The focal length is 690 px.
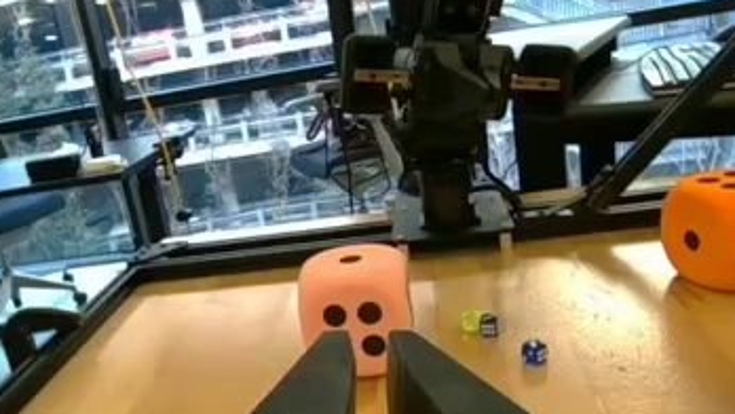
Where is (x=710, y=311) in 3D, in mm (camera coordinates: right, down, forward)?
(234, 73, 492)

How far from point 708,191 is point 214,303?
1.354ft

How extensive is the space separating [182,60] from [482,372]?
8.531ft

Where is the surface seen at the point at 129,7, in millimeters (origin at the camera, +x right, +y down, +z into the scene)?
(-979, -820, 2757)

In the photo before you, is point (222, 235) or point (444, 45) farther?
point (222, 235)

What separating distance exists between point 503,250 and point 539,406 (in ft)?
0.845

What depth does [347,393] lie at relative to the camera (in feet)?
0.267

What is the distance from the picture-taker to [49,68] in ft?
9.263

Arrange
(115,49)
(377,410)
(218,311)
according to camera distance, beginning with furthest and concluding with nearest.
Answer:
(115,49) → (218,311) → (377,410)

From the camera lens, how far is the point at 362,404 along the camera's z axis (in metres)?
0.431

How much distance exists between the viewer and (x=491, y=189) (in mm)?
737

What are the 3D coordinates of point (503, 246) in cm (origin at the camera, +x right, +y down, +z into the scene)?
(12.6, 3.7, 66.0)

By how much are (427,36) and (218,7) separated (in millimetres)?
2398

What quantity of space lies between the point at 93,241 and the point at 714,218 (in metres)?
2.841

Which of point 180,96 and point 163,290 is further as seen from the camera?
point 180,96

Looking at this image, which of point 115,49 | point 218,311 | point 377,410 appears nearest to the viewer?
point 377,410

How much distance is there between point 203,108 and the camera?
2.849 meters

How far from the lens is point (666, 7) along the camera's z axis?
2847mm

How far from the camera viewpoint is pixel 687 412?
0.386 meters

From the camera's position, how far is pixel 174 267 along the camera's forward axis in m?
0.716

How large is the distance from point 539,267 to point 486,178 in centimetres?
16.4

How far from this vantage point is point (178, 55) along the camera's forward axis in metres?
2.801

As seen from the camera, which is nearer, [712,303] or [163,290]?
[712,303]
